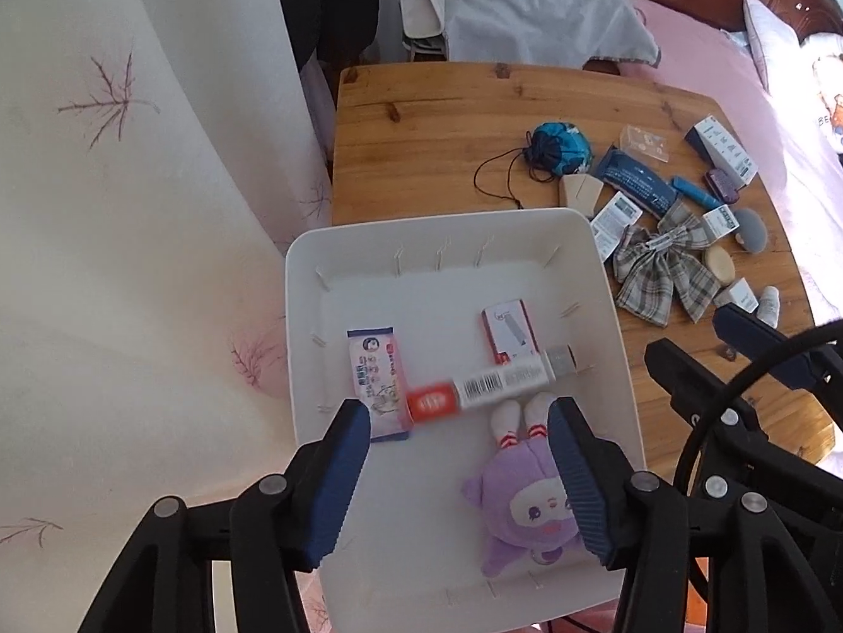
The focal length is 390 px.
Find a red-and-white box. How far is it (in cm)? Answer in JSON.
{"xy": [509, 331], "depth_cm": 35.9}
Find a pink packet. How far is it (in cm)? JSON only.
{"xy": [376, 394], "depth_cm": 32.5}
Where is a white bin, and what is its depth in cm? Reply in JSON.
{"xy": [442, 230], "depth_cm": 33.3}
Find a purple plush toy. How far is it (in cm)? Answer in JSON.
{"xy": [528, 505], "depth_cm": 24.2}
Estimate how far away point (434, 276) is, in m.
0.372
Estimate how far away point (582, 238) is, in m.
0.328
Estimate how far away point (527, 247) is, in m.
0.369
